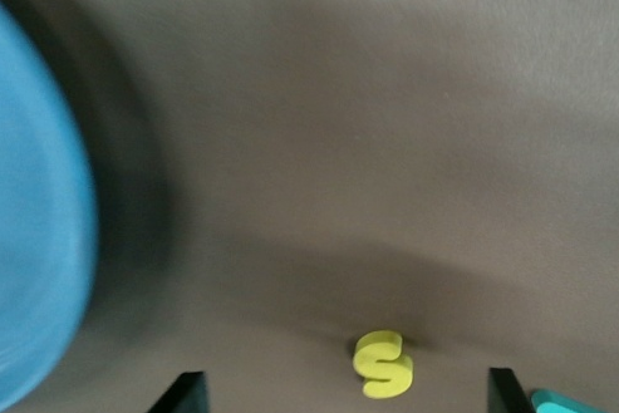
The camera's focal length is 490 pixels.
### In this picture, the blue plate near (x=25, y=254) is left of the gripper or right?
Left.

### how much up/down does the arm need to go, in the gripper's own frame, to face the blue plate near (x=25, y=254) straight on
A rough figure will do. Write numbers in words.
Up: four centimetres.

### What is the depth value of the blue plate near (x=25, y=254)? A rough figure will do. Write numbers in words.
Eighteen centimetres.

